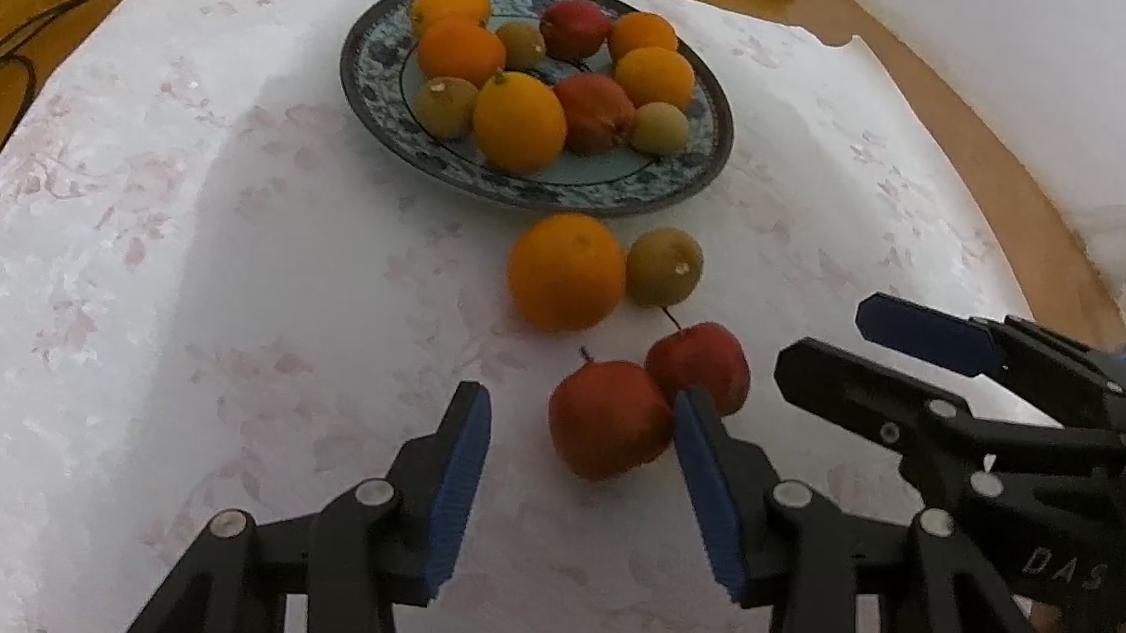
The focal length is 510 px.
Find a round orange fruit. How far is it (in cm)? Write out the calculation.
Position in the image: (564, 266)
Endpoints: (506, 273), (624, 273)
Apparent span = 624 - 506 = 118 px
Physical span ≈ 3.4 cm
Distance from the camera = focal length · physical span / apparent span = 510 · 3.4 / 118 = 14.7 cm
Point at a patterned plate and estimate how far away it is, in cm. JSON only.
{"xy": [381, 73], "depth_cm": 19.0}
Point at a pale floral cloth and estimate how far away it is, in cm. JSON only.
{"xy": [201, 300], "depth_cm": 12.7}
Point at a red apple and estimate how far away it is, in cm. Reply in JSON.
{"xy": [706, 356], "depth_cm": 13.1}
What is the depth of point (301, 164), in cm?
16.5
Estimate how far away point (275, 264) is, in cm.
14.2
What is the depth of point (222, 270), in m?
0.134
